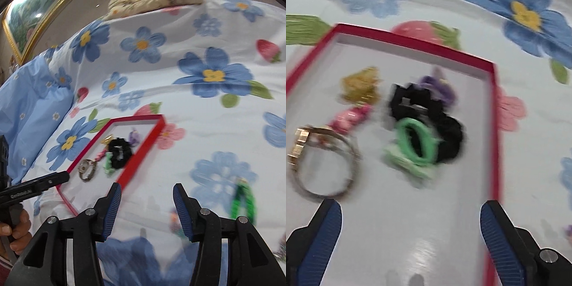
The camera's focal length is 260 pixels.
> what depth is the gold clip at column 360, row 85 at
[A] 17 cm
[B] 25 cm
B
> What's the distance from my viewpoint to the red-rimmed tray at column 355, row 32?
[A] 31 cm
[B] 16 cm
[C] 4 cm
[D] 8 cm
A
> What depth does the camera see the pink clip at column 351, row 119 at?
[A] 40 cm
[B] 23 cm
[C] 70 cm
B
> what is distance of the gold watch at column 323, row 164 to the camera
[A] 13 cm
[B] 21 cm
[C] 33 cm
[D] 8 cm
B
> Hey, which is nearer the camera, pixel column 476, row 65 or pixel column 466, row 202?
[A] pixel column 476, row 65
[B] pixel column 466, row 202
B
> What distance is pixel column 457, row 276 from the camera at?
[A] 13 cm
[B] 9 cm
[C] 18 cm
C
